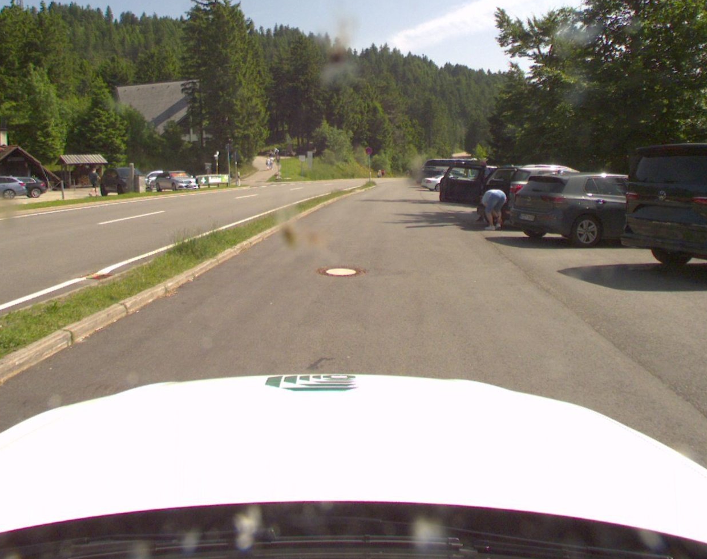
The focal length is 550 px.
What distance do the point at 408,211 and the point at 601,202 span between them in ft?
28.1

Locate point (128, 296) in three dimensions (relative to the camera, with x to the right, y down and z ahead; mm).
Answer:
(-2550, 185, 6166)

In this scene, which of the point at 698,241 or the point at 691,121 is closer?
the point at 698,241

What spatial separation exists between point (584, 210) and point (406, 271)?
15.1 feet

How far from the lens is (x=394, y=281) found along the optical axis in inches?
301

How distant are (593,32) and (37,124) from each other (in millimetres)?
46129

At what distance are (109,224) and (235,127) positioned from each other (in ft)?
146

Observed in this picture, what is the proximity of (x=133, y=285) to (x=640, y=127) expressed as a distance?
16335mm

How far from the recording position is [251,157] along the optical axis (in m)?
66.4

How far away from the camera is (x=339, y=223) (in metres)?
14.7

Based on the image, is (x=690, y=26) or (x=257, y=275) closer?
(x=257, y=275)

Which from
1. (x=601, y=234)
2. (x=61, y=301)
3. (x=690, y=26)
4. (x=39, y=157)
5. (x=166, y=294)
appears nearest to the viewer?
(x=61, y=301)

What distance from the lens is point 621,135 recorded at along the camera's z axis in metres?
17.5

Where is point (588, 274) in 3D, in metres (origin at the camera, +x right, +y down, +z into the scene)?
(3.26, -0.13, 8.31)

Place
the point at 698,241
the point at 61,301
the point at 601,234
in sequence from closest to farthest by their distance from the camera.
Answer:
1. the point at 61,301
2. the point at 698,241
3. the point at 601,234

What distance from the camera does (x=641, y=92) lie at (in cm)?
1622

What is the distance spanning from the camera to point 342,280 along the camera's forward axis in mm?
7696

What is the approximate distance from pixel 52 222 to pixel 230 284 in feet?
30.3

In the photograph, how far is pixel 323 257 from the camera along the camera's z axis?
30.9 ft

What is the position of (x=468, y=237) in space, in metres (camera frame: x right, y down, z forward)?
(2.33, -0.91, 11.82)

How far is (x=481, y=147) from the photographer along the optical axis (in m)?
61.9

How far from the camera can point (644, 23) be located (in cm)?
1579

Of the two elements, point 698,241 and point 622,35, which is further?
point 622,35
